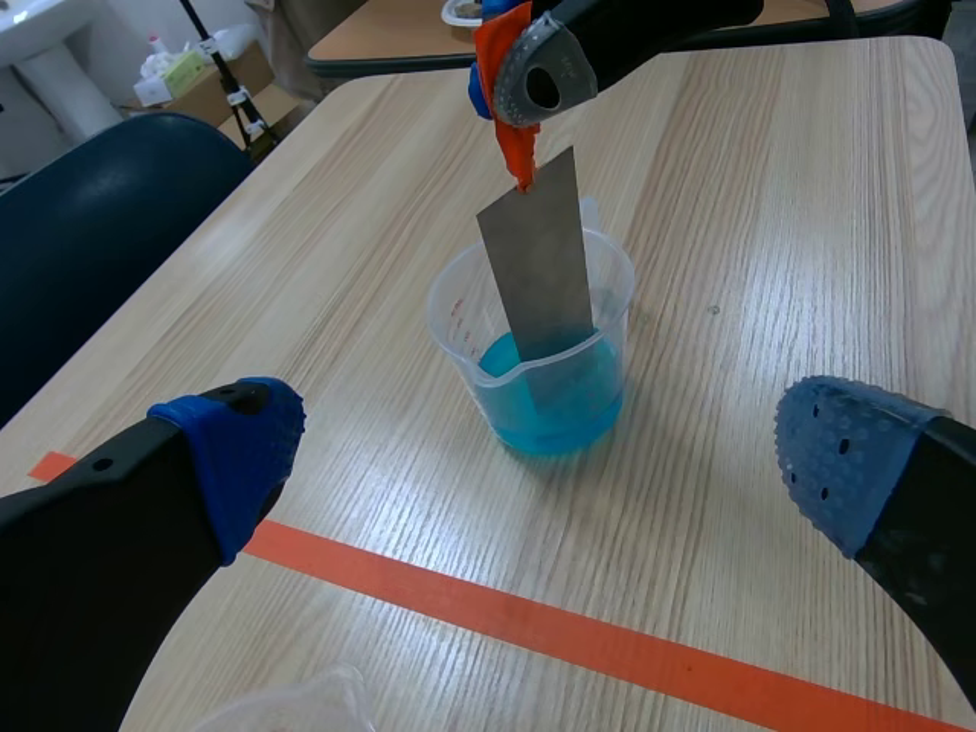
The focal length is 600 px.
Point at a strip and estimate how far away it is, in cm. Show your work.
Location: (729, 687)
Endpoints: (595, 669), (608, 624)
Span in pixels = √((608 − 595)² + (669 − 624)²) = 47 px
Actual span ≈ 1.9 cm
Distance = focal length × actual span / span in pixels = 600 × 1.9 / 47 = 24.3 cm
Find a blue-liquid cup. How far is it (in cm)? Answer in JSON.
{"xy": [551, 404], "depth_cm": 27.0}
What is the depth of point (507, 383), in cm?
25.5
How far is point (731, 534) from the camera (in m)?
0.26
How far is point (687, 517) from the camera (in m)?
0.27
